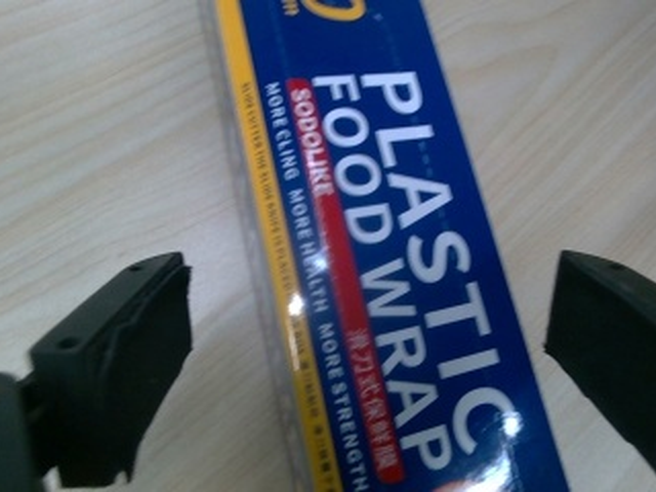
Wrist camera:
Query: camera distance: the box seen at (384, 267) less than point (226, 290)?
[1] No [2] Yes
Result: 2
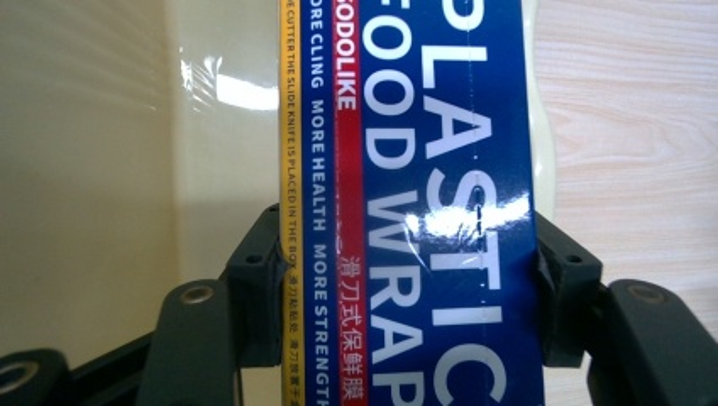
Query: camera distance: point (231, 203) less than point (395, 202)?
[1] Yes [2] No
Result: 2
